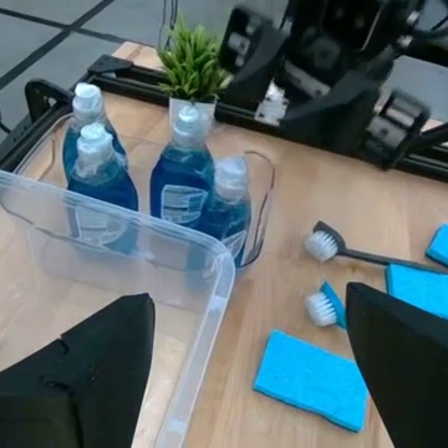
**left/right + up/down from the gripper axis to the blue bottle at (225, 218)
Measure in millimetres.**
Right by 4 mm and down by 59 mm.

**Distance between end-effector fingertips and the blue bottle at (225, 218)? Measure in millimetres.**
Roughly 252 mm.

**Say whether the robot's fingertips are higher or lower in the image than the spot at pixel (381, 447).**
Higher.

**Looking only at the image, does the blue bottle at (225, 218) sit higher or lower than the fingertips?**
Higher.

